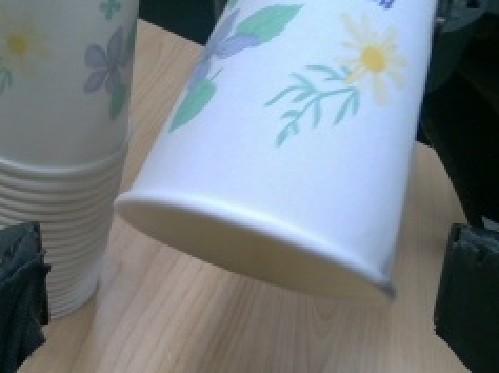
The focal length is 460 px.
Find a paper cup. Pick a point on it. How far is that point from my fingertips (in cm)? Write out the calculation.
Where the fingertips would meet: at (237, 264), depth ≈ 11.2 cm
Paper cup: at (268, 190), depth ≈ 8.3 cm
Forward = object depth - fingertip depth = 8.3 - 11.2 = -2.9 cm
Right of the fingertips ≈ 0.3 cm
Down from the fingertips ≈ -1.5 cm
Total distance = √(forward² + right² + down²) = √((-2.9)² + 0.3² + (-1.5)²) = 3.3 cm
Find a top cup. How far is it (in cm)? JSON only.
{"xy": [43, 36], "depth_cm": 13.5}
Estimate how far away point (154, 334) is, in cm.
24.7
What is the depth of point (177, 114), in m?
0.101
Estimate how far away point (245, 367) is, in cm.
24.9
